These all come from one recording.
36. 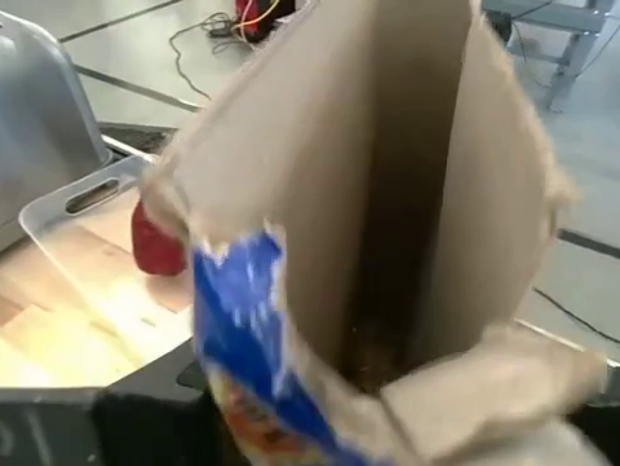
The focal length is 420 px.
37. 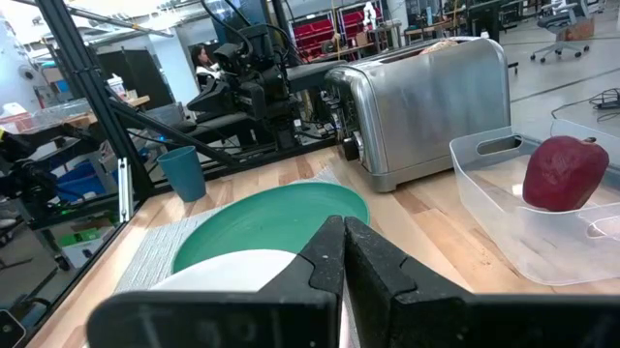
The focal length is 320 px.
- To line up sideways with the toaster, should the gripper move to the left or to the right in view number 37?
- right
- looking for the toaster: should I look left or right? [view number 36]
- left
